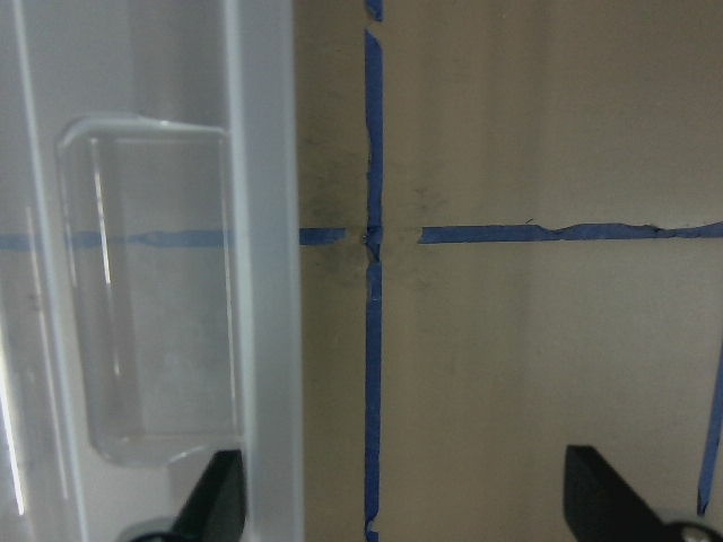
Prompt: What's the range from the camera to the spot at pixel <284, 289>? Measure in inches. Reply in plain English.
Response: From where the picture was taken, the spot at pixel <284, 289> is about 12.4 inches away.

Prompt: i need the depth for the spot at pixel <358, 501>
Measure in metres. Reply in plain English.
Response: The distance between the lens and the spot at pixel <358, 501> is 0.350 metres.

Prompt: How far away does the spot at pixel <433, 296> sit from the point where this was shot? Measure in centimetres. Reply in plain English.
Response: The range from the camera to the spot at pixel <433, 296> is 32.3 centimetres.

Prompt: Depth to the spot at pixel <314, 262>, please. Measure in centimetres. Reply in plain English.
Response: The spot at pixel <314, 262> has a depth from the camera of 31.3 centimetres.

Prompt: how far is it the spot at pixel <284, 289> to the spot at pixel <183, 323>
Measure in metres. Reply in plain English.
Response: Taking depth into account, the spot at pixel <284, 289> and the spot at pixel <183, 323> are 0.064 metres apart.

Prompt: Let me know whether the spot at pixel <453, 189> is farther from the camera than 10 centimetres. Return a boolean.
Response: true

